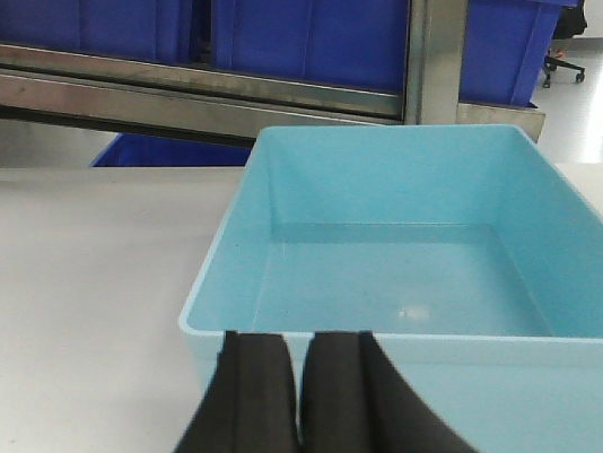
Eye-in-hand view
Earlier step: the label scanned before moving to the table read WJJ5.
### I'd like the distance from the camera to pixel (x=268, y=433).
It's 3.3 inches away.

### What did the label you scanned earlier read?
The label I scanned earlier read WJJ5.

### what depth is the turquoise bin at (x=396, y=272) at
The depth is 18.5 inches.

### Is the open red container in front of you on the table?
The open container in front of me is light turquoise, not red.

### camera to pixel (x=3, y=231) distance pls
I'd say 21.7 inches.

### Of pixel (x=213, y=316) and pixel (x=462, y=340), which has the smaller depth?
Pixel (x=462, y=340) is closest.

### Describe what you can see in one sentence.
An open, light turquoise bin sits on a pale tabletop beyond two dark gripper fingers, with deep blue containers on a metal rack in the background.

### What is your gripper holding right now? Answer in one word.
Nothing

